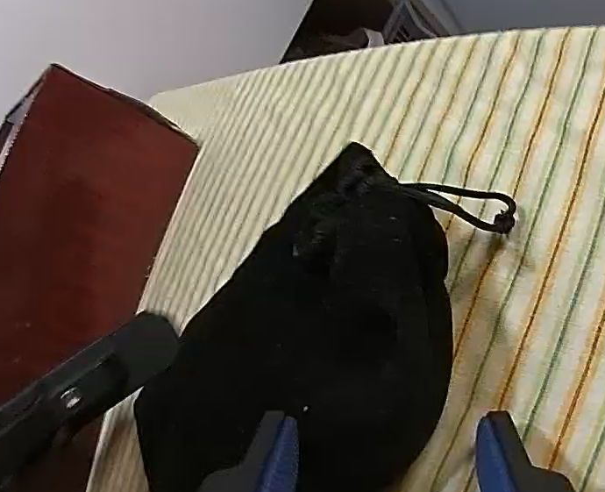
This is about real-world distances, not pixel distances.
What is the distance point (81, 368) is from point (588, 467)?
15.0cm

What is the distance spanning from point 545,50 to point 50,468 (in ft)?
1.081

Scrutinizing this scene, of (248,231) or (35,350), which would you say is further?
(35,350)

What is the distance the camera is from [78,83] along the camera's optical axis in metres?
0.279

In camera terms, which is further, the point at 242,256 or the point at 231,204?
the point at 231,204

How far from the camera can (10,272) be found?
265 mm

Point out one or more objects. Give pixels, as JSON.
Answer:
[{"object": "black drawstring pouch", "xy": [330, 343]}]

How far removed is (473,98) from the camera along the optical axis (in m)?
0.176

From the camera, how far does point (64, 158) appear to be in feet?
0.919

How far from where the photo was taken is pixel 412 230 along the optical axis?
5.61 inches

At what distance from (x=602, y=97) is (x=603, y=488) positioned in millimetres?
109

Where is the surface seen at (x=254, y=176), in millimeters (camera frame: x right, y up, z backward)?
(-23, 33, -260)

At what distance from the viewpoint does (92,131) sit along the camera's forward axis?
0.946 feet

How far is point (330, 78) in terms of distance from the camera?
0.245 metres

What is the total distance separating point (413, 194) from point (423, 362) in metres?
0.046

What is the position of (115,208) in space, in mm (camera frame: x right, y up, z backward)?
(-110, 23, -303)

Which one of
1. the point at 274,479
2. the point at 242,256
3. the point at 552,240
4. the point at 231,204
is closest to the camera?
the point at 274,479

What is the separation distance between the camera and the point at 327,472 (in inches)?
5.60
